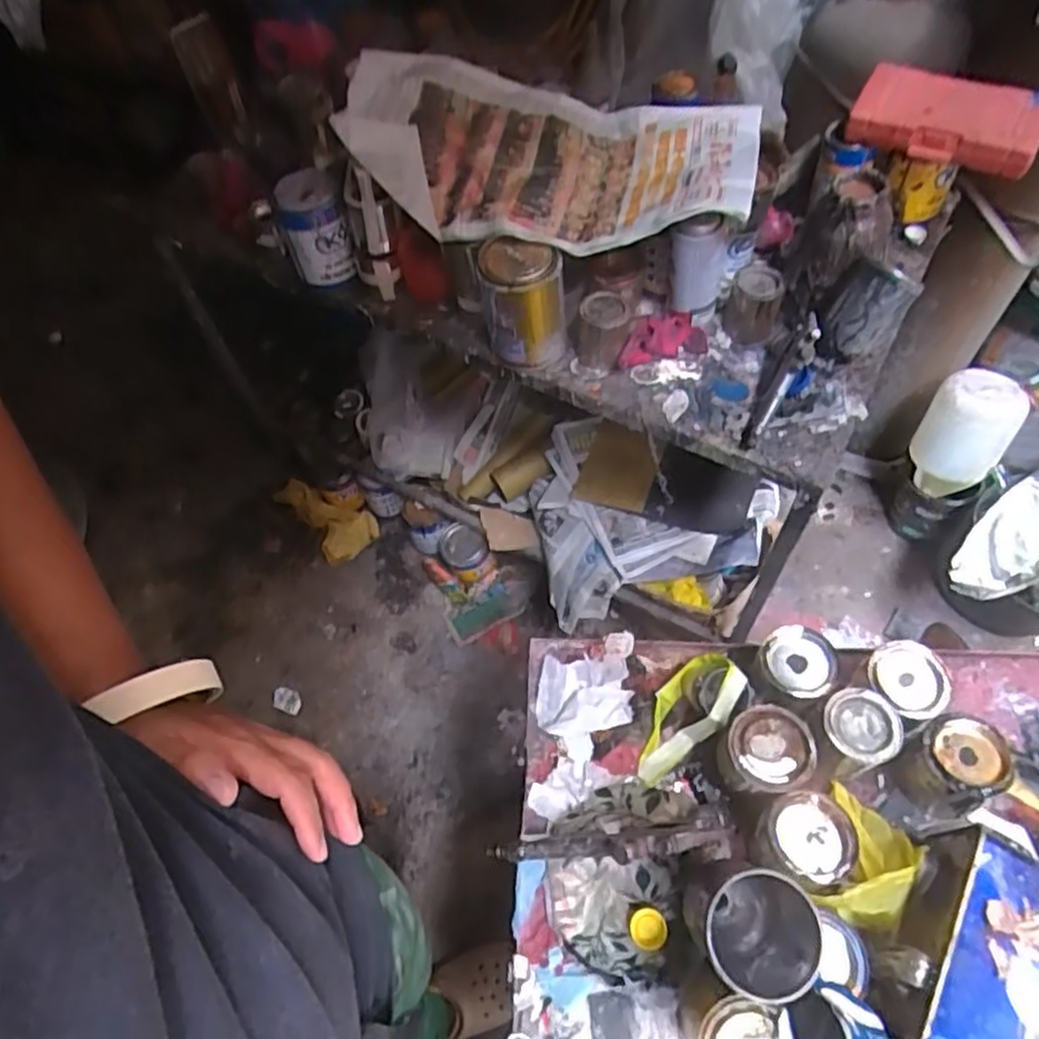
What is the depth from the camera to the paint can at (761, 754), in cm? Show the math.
Edges: (716, 749), (817, 749)
Real size across the line of sight ≈ 9.2 cm
Size in pixels = 817 − 716 = 101 px
Focal length ≈ 700 px
Depth = focal length × real size ÷ size in pixels = 700 × 9.2 ÷ 101 = 63.8 cm
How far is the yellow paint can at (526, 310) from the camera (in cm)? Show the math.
Edges: (519, 239), (526, 369)
Real size across the line of sight ≈ 16.7 cm
Size in pixels = √((526 − 519)² + (369 − 239)²) = 130 px
Depth = focal length × real size ÷ size in pixels = 700 × 16.7 ÷ 130 = 89.9 cm
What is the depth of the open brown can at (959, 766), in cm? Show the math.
Edges: (909, 801), (995, 728)
Real size across the line of sight ≈ 10.3 cm
Size in pixels = √((995 − 909)² + (801 − 728)²) = 113 px
Depth = focal length × real size ÷ size in pixels = 700 × 10.3 ÷ 113 = 63.8 cm
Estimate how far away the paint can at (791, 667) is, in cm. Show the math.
Edges: (755, 663), (837, 663)
Real size across the line of sight ≈ 8.2 cm
Size in pixels = 837 − 755 = 82 px
Depth = focal length × real size ÷ size in pixels = 700 × 8.2 ÷ 82 = 70.0 cm
